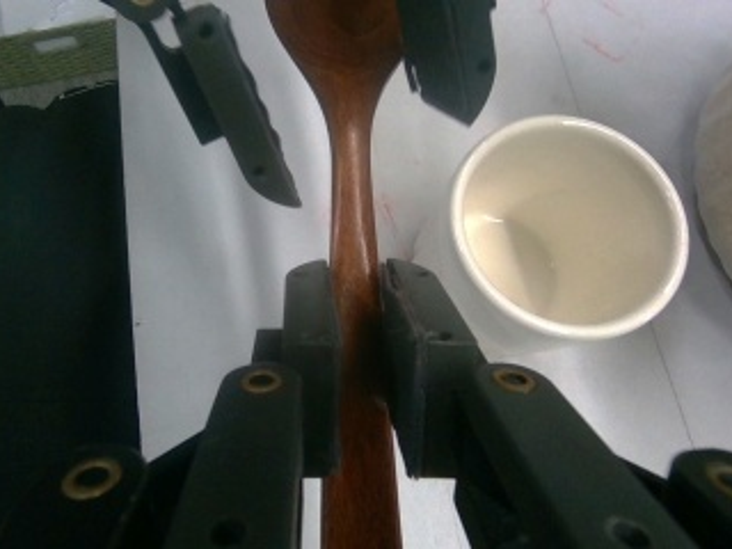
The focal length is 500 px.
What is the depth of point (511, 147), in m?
0.144
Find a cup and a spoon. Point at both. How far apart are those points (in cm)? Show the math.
Cup: at (550, 245), depth ≈ 18.7 cm
Spoon: at (339, 35), depth ≈ 10.3 cm
Difference in the image plane ≈ 9.3 cm
Depth difference = 18.7 − 10.3 = 8.4 cm
Total distance = √(difference in the image plane² + depth difference²) = √(9.3² + 8.4²) = 12.5 cm
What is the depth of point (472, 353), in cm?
7.1
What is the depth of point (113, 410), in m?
0.249
